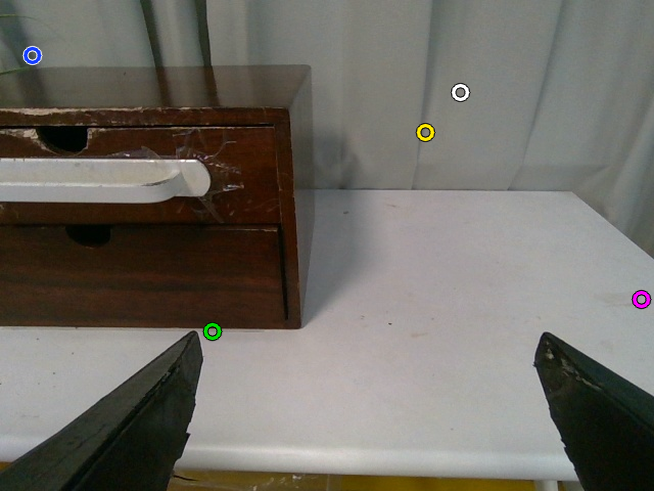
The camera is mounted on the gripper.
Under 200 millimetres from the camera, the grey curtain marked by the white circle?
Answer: no
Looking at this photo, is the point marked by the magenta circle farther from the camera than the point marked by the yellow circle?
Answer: no
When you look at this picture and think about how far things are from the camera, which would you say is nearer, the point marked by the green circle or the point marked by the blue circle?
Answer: the point marked by the green circle
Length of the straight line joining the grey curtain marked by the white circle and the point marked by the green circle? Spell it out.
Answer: four hundred seventy-three millimetres
